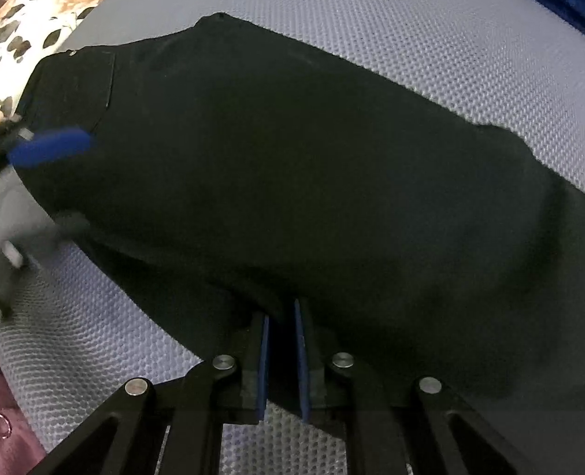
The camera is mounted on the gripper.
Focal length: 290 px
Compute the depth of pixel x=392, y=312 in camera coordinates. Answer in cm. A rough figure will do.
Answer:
13
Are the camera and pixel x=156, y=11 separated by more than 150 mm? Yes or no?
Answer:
yes
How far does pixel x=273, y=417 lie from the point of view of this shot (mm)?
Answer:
136
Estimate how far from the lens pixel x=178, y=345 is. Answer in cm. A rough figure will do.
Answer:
16
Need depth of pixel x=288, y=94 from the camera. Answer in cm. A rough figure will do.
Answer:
16
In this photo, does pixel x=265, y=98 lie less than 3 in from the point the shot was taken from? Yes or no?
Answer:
no
